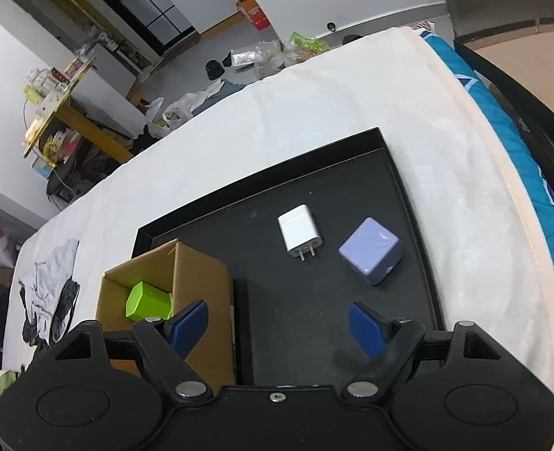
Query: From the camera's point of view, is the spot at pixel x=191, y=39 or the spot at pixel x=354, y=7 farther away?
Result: the spot at pixel x=191, y=39
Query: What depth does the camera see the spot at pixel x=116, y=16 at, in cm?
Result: approximately 215.9cm
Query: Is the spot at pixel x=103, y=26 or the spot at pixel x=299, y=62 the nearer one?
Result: the spot at pixel x=299, y=62
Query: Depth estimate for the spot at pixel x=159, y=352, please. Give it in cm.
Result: approximately 7.0cm
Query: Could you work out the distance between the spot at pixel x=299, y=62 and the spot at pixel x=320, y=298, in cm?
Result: approximately 119.9cm
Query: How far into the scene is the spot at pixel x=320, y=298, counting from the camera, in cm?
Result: approximately 28.8cm
